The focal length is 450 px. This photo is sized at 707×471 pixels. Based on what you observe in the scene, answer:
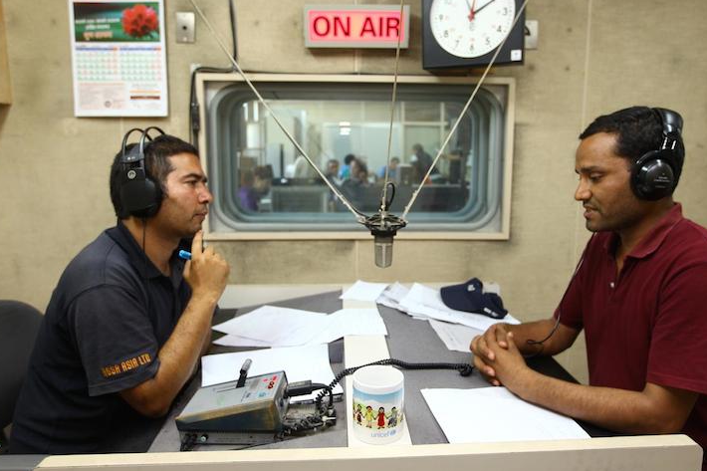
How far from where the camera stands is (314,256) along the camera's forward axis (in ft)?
6.84

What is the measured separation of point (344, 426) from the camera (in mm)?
922

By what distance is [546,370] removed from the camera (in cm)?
125

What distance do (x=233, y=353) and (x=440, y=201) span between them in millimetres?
1250

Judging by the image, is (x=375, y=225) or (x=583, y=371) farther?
(x=583, y=371)

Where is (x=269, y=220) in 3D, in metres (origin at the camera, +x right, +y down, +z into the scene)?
(-0.40, -0.07, 2.16)

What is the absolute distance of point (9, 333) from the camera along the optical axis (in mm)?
1303

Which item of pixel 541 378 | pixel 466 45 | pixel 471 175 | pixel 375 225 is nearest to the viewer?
pixel 541 378

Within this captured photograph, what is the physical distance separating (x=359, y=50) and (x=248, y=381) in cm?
149

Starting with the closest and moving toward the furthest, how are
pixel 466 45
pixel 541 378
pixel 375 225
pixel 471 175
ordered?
1. pixel 541 378
2. pixel 375 225
3. pixel 466 45
4. pixel 471 175

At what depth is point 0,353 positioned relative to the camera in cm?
126

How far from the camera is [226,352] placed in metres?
1.36

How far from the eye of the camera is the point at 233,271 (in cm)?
208

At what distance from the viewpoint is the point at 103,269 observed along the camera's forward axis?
3.44 ft

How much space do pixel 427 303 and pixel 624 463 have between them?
40.0 inches

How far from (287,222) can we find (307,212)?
107 mm

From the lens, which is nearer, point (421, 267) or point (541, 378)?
point (541, 378)

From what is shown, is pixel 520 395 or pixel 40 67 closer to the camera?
pixel 520 395

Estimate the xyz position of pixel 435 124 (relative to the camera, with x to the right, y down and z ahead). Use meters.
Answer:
(0.39, -0.53, 2.11)

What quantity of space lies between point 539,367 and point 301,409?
712mm

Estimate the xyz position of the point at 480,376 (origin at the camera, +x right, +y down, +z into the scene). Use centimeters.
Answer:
(32, 36, 113)

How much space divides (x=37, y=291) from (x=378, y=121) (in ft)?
5.69

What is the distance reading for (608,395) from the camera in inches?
36.0
